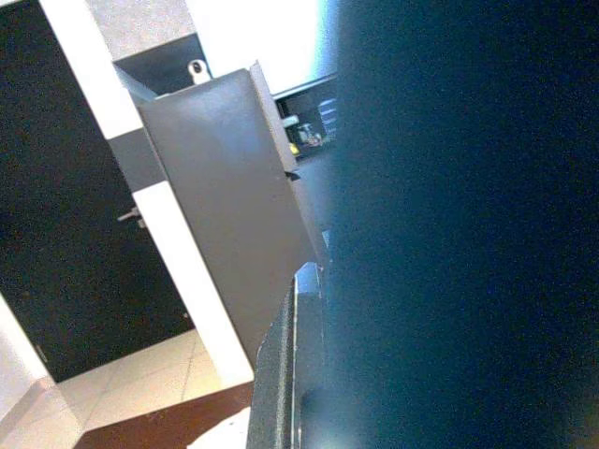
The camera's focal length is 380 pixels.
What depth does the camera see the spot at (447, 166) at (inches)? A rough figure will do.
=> 2 inches
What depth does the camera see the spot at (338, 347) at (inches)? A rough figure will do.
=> 3 inches
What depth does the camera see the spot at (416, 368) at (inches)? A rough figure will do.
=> 2 inches
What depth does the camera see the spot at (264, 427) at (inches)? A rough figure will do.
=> 3 inches
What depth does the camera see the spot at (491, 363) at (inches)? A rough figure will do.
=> 2 inches
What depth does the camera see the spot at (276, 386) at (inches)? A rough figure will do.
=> 3 inches
